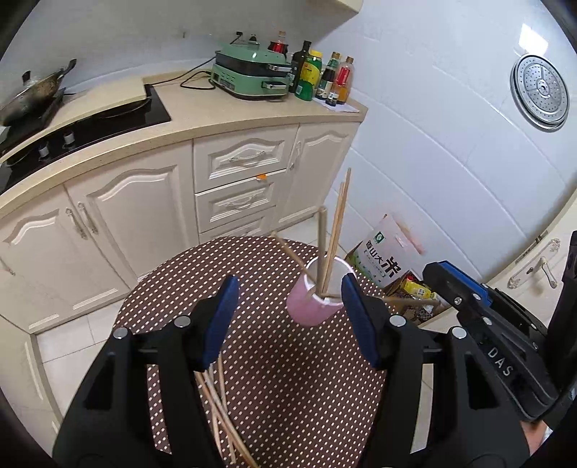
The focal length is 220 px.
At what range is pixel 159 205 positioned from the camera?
0.630 meters

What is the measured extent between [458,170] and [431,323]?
666 millimetres

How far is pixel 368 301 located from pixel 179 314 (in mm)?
322

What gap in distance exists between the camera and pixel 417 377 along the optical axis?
47 millimetres

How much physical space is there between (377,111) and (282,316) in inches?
38.34

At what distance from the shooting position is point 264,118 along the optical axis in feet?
2.120

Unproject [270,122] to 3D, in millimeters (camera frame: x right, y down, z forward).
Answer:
(-62, -325, 678)

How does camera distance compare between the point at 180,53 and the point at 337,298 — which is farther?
the point at 180,53

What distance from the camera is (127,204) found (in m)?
0.538

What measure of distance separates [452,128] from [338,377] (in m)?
0.928

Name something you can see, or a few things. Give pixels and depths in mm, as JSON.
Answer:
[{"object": "cup", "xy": [317, 306], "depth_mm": 284}]

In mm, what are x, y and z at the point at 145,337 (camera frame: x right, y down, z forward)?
(-58, 47, 67)

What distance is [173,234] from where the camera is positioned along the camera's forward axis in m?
0.770

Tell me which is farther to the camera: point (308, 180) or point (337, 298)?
point (308, 180)

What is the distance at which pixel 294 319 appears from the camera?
1.148 ft

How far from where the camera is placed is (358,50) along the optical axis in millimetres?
811

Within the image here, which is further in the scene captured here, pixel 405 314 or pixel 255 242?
pixel 405 314

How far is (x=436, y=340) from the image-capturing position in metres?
0.065
